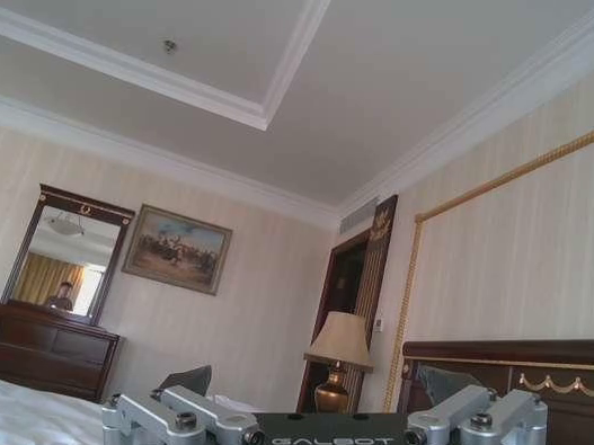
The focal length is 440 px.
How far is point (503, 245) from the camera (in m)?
1.920
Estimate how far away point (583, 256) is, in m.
1.510
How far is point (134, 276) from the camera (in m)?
3.640
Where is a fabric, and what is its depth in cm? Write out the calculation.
Location: (44, 273)
Edges: (43, 303), (55, 260)
Size in pixels = √((55 - 43)² + (303 - 260)²) = 45 px
Physical size ≈ 34.8 cm
Depth = focal length × physical size / size in pixels = 440 × 34.8 / 45 = 340.3 cm
